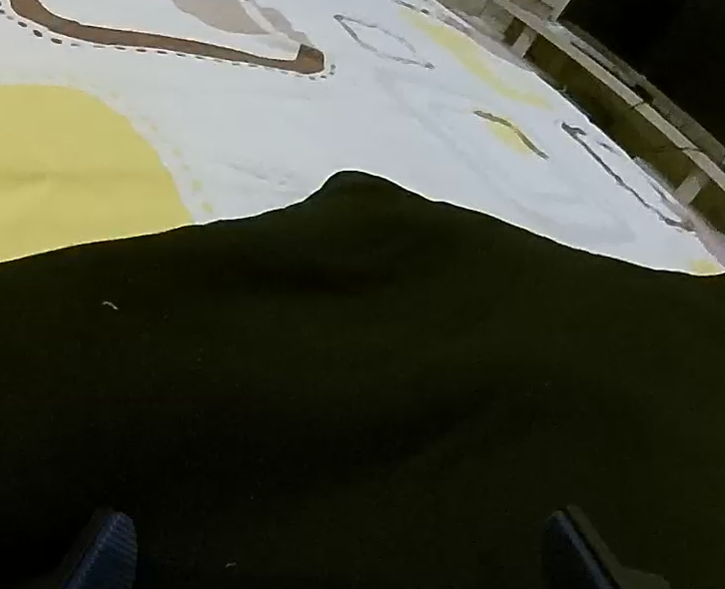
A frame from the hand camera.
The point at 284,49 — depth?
About 441 mm.

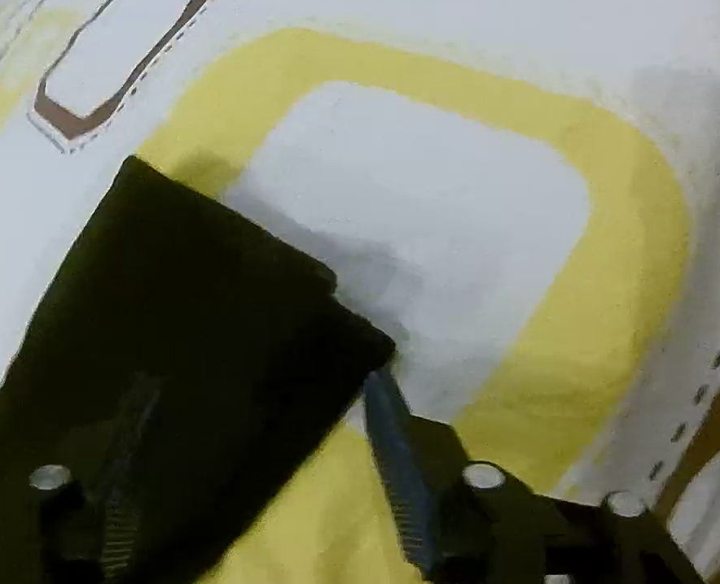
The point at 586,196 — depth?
About 129 mm.

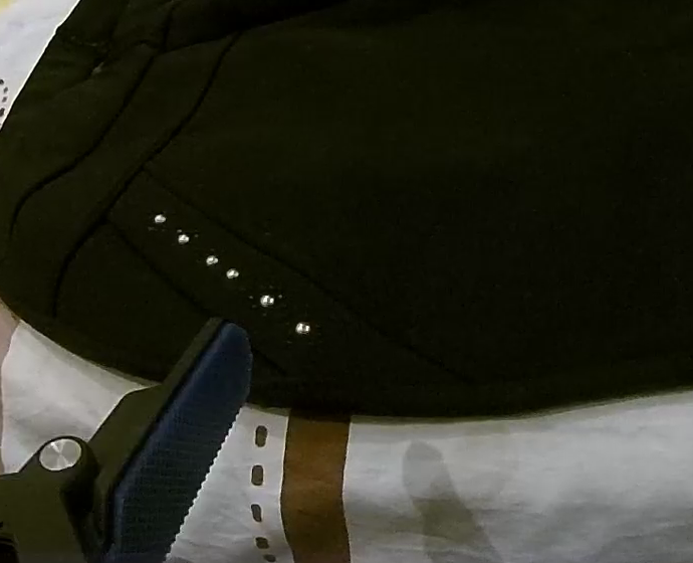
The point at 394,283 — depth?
About 205 mm.

